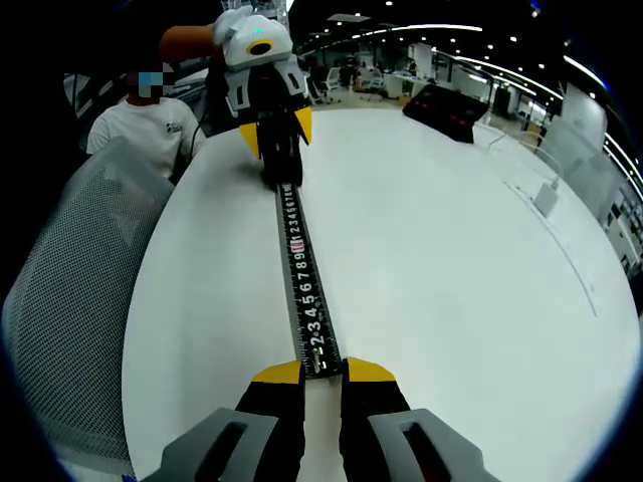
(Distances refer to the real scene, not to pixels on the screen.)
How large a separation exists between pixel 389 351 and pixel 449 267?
91mm

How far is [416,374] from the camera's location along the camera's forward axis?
11.4 centimetres

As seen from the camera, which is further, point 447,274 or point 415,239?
point 415,239

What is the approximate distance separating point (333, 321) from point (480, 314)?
0.12m

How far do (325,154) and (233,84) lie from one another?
17.6 cm

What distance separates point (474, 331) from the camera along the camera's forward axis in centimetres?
12.4

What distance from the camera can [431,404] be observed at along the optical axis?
0.10m

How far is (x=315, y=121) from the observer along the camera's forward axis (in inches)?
17.51

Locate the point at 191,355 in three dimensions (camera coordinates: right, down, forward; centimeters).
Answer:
(-10.4, 7.9, 13.1)

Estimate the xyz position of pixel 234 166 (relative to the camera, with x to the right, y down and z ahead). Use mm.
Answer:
(-152, -153, 320)

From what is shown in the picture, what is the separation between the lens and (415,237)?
0.600 feet

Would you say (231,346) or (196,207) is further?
(196,207)

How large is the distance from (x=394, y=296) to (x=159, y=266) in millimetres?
244

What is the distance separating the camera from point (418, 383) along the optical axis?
0.362 ft

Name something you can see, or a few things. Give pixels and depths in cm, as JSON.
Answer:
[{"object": "blade", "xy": [301, 281], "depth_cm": 15.7}]

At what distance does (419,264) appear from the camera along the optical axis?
16.5 centimetres

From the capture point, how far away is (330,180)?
0.827 feet

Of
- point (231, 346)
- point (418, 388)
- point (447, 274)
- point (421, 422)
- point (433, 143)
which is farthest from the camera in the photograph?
point (433, 143)
